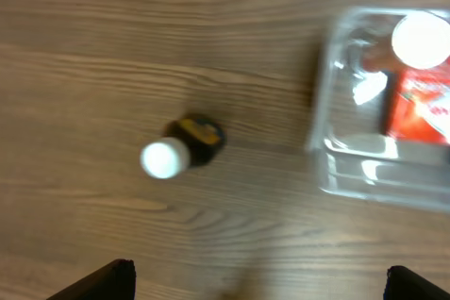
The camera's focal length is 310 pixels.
Which one is closer to the fingertips here, the bottle near <191, 143> or the container near <372, 167>?
(A) the container
(B) the bottle

(B)

